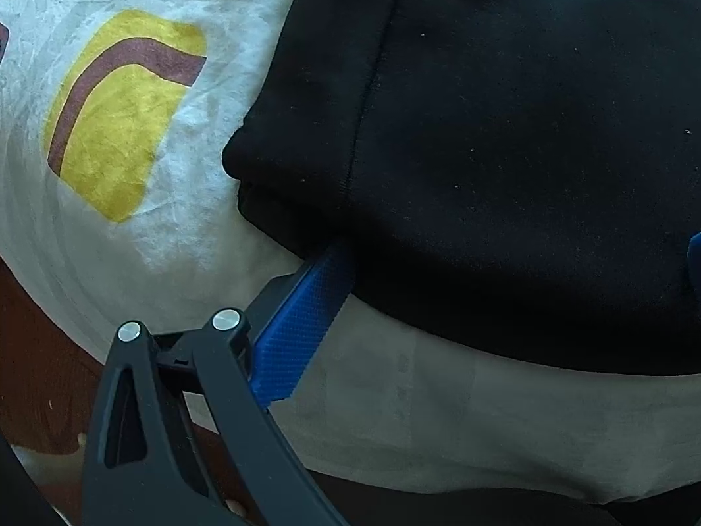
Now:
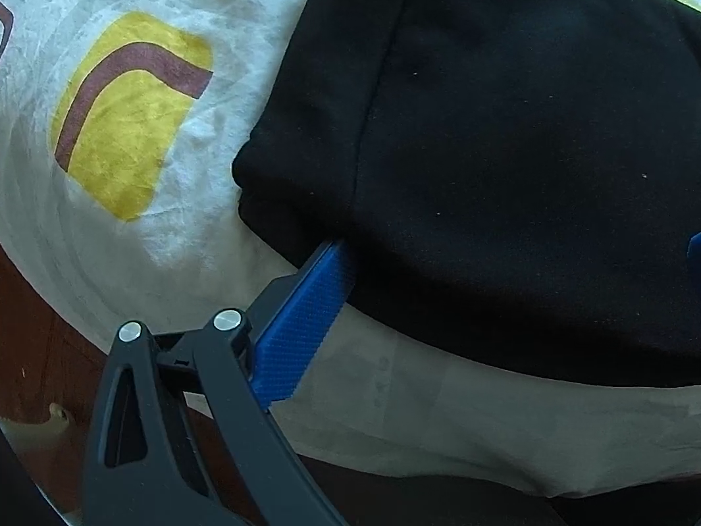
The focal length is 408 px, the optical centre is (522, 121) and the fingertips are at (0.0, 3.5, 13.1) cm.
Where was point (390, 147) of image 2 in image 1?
[396, 117]
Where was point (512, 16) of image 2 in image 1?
out of view
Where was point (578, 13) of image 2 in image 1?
out of view
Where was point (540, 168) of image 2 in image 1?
[565, 130]
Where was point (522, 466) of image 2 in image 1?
[567, 473]
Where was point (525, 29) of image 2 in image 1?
out of view
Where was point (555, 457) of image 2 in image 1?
[605, 460]
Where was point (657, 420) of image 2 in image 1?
out of view
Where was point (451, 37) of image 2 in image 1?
out of view
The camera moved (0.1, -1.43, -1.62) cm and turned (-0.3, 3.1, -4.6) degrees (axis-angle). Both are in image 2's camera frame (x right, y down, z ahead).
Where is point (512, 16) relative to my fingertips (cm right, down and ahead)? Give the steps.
In image 1: out of view, so can't triangulate
Estimated depth ≈ 16.9 cm
Right of the camera = (x - centre x) × depth / focal length = (512 - 522) × 16.9 / 408 = -0.4 cm
Down from the camera = (y - centre y) × depth / focal length = (16 - 121) × 16.9 / 408 = -4.3 cm
From the fingertips = (right, down, depth) - fingertips = (-0.4, -4.3, 16.9) - (0.0, 3.5, 13.1) = (-0.4, -7.8, 3.8) cm
Between the fingers? no
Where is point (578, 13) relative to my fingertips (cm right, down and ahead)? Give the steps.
In image 1: out of view, so can't triangulate
Estimated depth ≈ 18.4 cm
Right of the camera = (x - centre x) × depth / focal length = (578 - 522) × 18.4 / 408 = 2.5 cm
Down from the camera = (y - centre y) × depth / focal length = (13 - 121) × 18.4 / 408 = -4.9 cm
From the fingertips = (right, down, depth) - fingertips = (2.5, -4.9, 18.4) - (0.0, 3.5, 13.1) = (2.5, -8.4, 5.3) cm
Between the fingers? no
